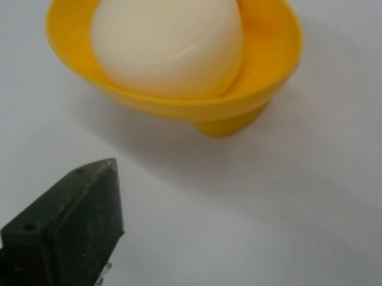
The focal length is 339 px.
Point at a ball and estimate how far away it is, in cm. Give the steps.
Pixel: (170, 36)
Edges: (90, 36), (242, 36)
Span in pixels = 242 − 90 = 152 px
Physical span ≈ 6.5 cm
Distance = focal length × physical span ÷ span in pixels = 339 × 6.5 ÷ 152 = 14.5 cm
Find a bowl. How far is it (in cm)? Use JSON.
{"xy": [269, 65], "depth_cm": 15.1}
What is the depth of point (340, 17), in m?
0.19
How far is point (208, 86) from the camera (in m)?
0.14
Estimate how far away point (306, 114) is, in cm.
17.4
